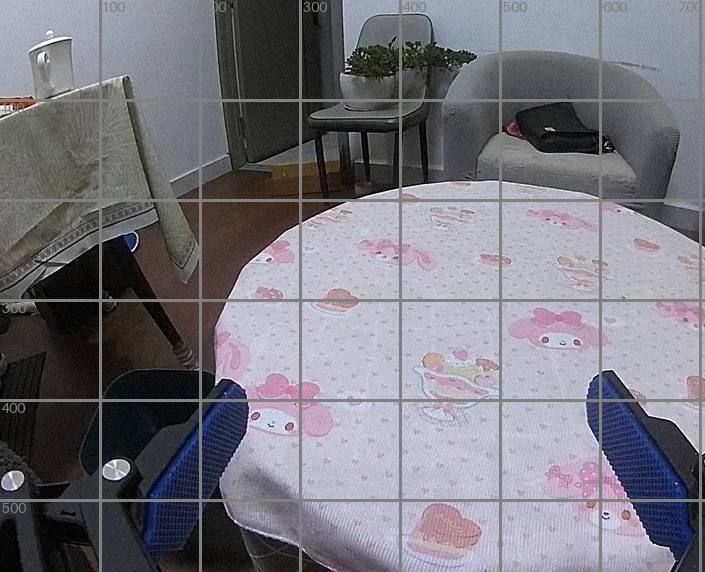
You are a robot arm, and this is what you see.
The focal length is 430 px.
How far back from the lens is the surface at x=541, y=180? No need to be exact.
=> 109cm
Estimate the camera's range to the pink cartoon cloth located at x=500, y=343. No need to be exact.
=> 28cm
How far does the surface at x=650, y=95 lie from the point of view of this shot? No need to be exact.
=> 97cm
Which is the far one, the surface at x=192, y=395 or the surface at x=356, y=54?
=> the surface at x=356, y=54
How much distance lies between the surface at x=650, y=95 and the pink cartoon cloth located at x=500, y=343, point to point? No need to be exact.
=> 123cm
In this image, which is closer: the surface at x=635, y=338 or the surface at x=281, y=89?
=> the surface at x=635, y=338
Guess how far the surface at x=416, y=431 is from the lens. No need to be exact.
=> 23cm
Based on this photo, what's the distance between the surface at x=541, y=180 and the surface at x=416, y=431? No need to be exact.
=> 107cm
